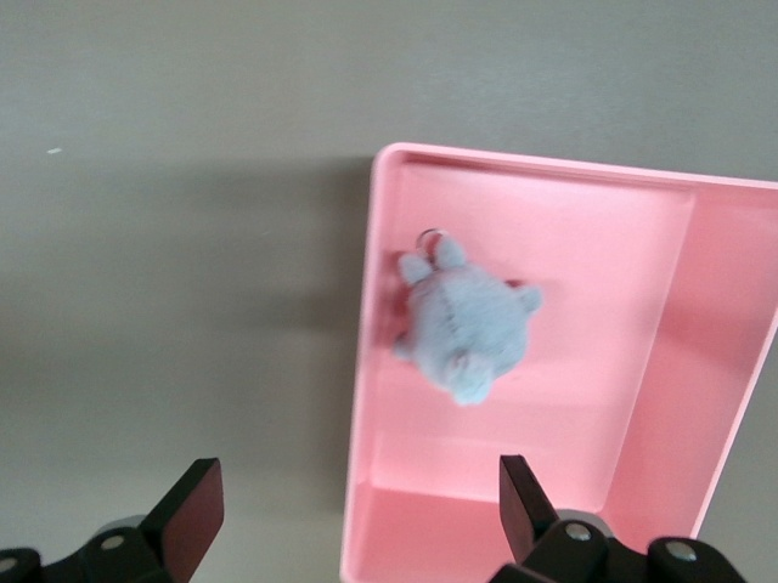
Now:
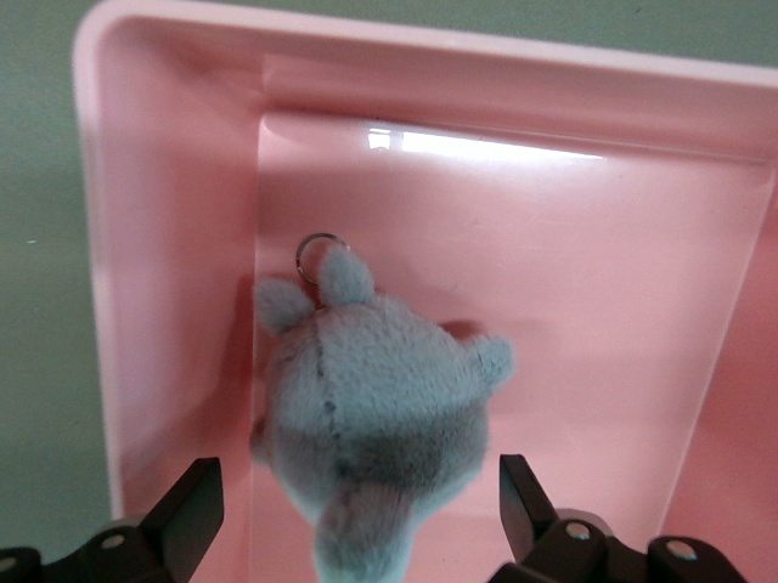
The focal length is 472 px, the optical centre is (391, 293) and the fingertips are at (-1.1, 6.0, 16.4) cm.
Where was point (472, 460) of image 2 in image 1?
[519, 349]
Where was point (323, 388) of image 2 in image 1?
[446, 307]
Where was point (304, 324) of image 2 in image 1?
[430, 278]
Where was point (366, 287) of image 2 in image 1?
[462, 258]
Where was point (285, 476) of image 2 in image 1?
[423, 353]
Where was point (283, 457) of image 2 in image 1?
[423, 343]
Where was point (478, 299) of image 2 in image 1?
[521, 266]
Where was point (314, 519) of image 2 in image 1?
[443, 367]
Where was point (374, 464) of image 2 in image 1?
[472, 344]
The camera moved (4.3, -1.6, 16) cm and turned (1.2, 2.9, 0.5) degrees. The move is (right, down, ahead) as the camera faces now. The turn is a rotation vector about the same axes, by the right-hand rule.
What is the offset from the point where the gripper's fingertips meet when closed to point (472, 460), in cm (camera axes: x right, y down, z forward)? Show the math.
In image 1: (519, 349)
Lens distortion: small
Corrected for the turn = (519, 349) rotated by (-1.2, -2.9, -0.5) degrees = (495, 357)
Disparity in y = 357 - 460 = -103 px
Pixels from centre = 357 - 293 = 64 px
Depth = (focal length × move down - pixels from centre × move ahead) / disparity = (472 × (-1.6) - 64 × 16) / (-103) = (-755.2 - 1024) / (-103) = -1779.2 / (-103) = 17.3 cm
Right of the camera = (x - centre x) × depth / focal length = (472 - 391) × 17.3 / 472 = 3.0 cm
Down from the camera = (y - centre y) × depth / focal length = (460 - 293) × 17.3 / 472 = 6.1 cm
From the fingertips = (right, down, depth) - fingertips = (3.0, 6.1, 17.3) - (-1.1, 6.0, 16.4) = (4.1, 0.1, 0.9) cm
Would the fingertips close on that exact spot? maybe
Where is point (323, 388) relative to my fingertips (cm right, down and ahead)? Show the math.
In image 1: (446, 307)
Lens distortion: small
Corrected for the turn = (446, 307) rotated by (-1.2, -2.9, -0.5) degrees = (422, 316)
Disparity in x = 422 - 323 = 99 px
Pixels from centre = 422 - 391 = 31 px
Depth = (focal length × move right - pixels from centre × move ahead) / disparity = (472 × 4.3 - 31 × 16) / 99 = (2029.6 - 496) / 99 = 1533.6 / 99 = 15.5 cm
Right of the camera = (x - centre x) × depth / focal length = (323 - 391) × 15.5 / 472 = -2.2 cm
Down from the camera = (y - centre y) × depth / focal length = (388 - 293) × 15.5 / 472 = 3.1 cm
From the fingertips = (right, down, depth) - fingertips = (-2.2, 3.1, 15.5) - (-1.1, 6.0, 16.4) = (-1.1, -2.9, -0.9) cm
Would the fingertips close on that exact spot? no
